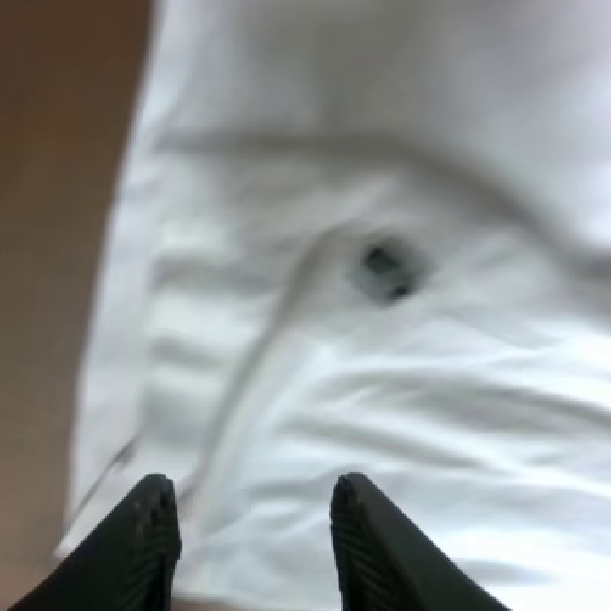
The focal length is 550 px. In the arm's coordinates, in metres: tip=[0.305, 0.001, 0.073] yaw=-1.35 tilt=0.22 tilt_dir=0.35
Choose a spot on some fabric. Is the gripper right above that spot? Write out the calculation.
Fabric: at (543, 141)
Where the gripper would land: (260, 351)
Error right in the picture ≈ 0.079 m
Error up in the picture ≈ 0.065 m
Picture right, in the arm's axes = (cos(yaw), sin(yaw)) = (cos(-1.35), sin(-1.35)) = (0.219, -0.976)
Picture up, in the arm's axes = (-sin(yaw), cos(yaw)) = (0.976, 0.219)
Move = error right * picture right + error up * picture up = 0.079 * (0.219, -0.976) + 0.065 * (0.976, 0.219) = (0.081, -0.063) m
Goal = tip + move = (0.305, 0.001) + (0.081, -0.063) = (0.386, -0.062) m
Distance to move = sqrt(0.081^2 + (-0.063)^2) = 0.103 m
Lined up (within 0.02 m)? 0.103 >= 0.02, so no
